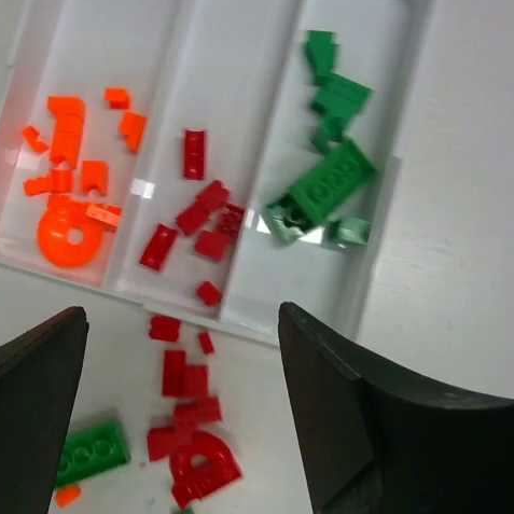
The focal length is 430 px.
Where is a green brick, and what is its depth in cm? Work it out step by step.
Position in the image: (95, 449)
Opposite edges: (79, 432), (95, 474)
Size in pixels = √((95 - 79)² + (474 - 432)²) = 45 px
Physical size ≈ 3.1 cm
Depth = focal length · physical size / size in pixels = 430 · 3.1 / 45 = 29.6 cm
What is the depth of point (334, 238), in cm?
28.2
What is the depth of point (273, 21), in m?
0.313
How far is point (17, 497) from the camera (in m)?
0.092
